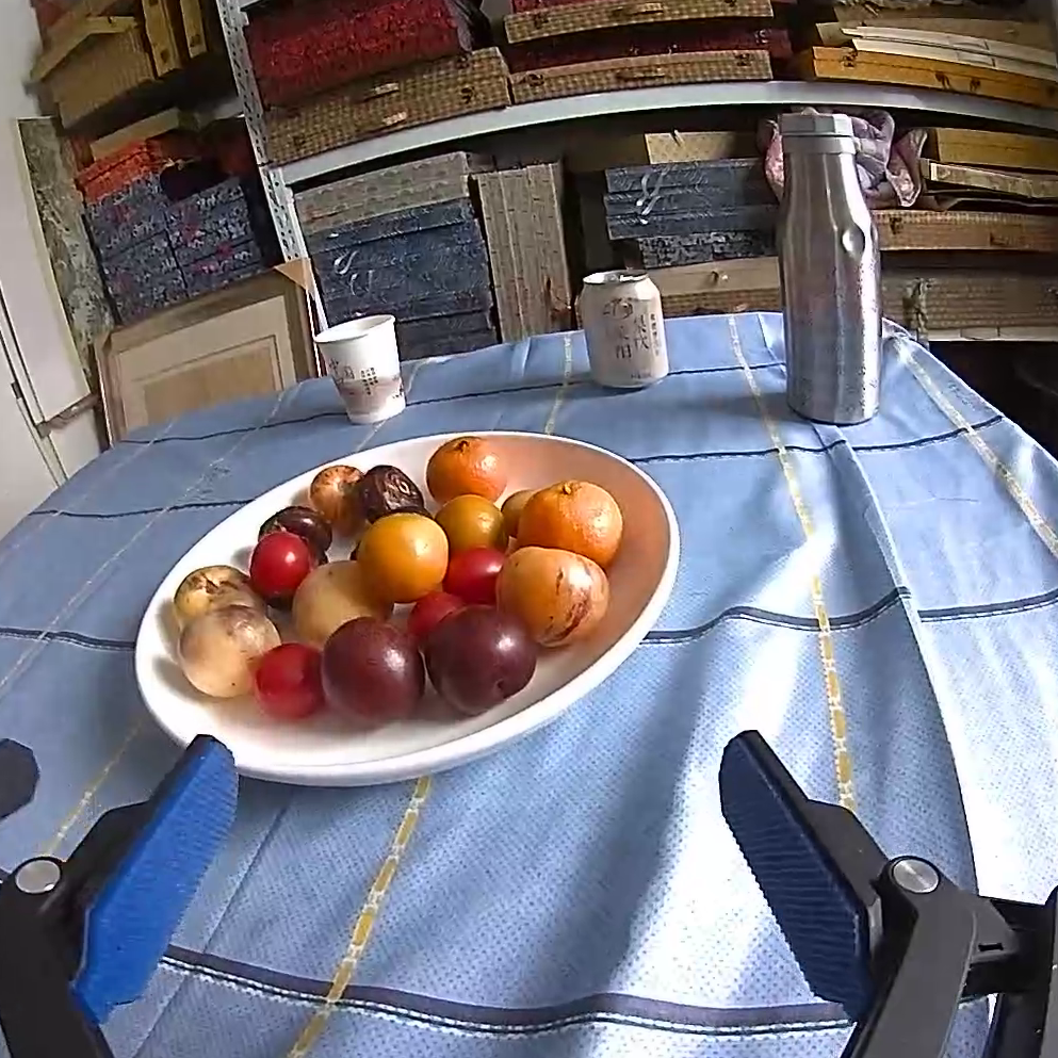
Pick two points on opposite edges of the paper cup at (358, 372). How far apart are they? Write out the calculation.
Real span ≈ 5.9 cm
Edges: (334, 381), (398, 359)
Span in pixels = sqrt((398 - 334)^2 + (381 - 359)^2) = 68 px
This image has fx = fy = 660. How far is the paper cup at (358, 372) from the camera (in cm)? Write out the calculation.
Distance = focal length * real span / span in pixels = 660 * 5.9 / 68 = 57.3 cm
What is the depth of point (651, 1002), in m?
0.138
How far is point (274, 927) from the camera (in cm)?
18.6
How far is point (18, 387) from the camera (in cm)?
127.0
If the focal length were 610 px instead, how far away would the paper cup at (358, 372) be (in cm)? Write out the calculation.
Distance = focal length * real span / span in pixels = 610 * 5.9 / 68 = 52.9 cm
